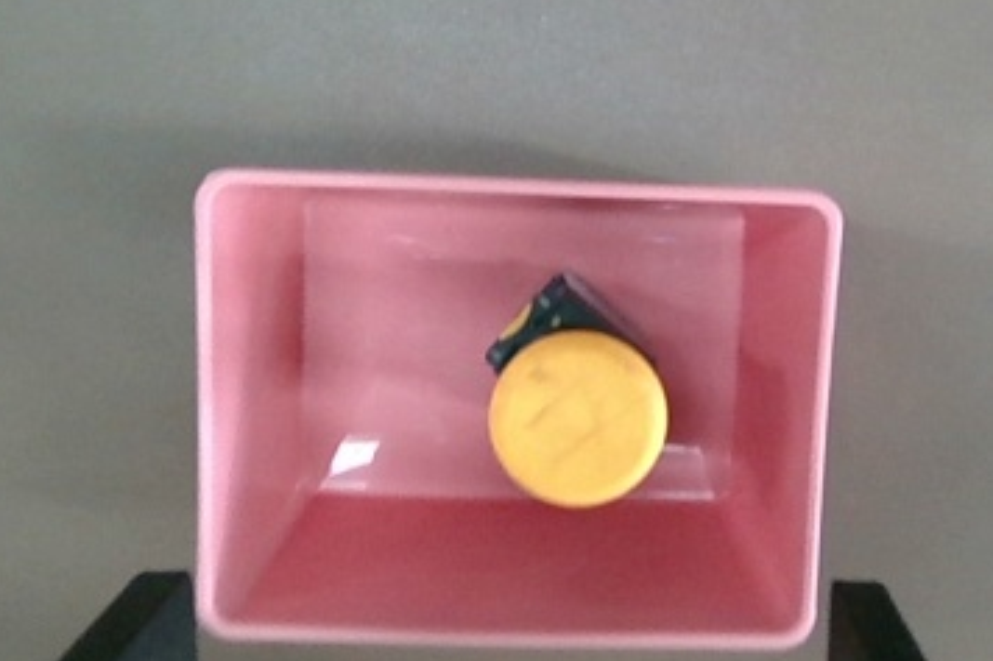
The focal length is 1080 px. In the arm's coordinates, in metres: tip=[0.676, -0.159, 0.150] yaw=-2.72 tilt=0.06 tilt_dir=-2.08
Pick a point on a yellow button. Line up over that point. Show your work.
Yellow button: pixel (575, 419)
Where the gripper would land: (525, 462)
Offset right in the image ≈ 0.011 m
Offset up in the image ≈ 0.009 m
Image right, in the arm's axes = (cos(yaw), sin(yaw)) = (cos(-2.72), sin(-2.72)) = (-0.912, -0.409)
Image up, in the arm's axes = (-sin(yaw), cos(yaw)) = (0.409, -0.912)
Move = offset right × image right + offset up × image up = 0.011 × (-0.912, -0.409) + 0.009 × (0.409, -0.912) = (-0.006, -0.013) m
Target = tip + move = (0.676, -0.159) + (-0.006, -0.013) = (0.670, -0.172) m
Length of the move = √((-0.006)² + (-0.013)²) = 0.014 m
Already lined up (within 0.02 m)? 0.014 < 0.02, so yes
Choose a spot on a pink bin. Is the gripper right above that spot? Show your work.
Pink bin: pixel (366, 517)
Where the gripper would land: (525, 462)
Offset right in the image ≈ -0.046 m
Offset up in the image ≈ -0.036 m
Image right, in the arm's axes = (cos(yaw), sin(yaw)) = (cos(-2.72), sin(-2.72)) = (-0.912, -0.409)
Image up, in the arm's axes = (-sin(yaw), cos(yaw)) = (0.409, -0.912)
Move = offset right × image right + offset up × image up = -0.046 × (-0.912, -0.409) + (-0.036) × (0.409, -0.912) = (0.027, 0.052) m
Target = tip + move = (0.676, -0.159) + (0.027, 0.052) = (0.703, -0.107) m
Length of the move = √(0.027² + 0.052²) = 0.059 m
Lined up (within 0.02 m)? 0.059 ≥ 0.02, so no
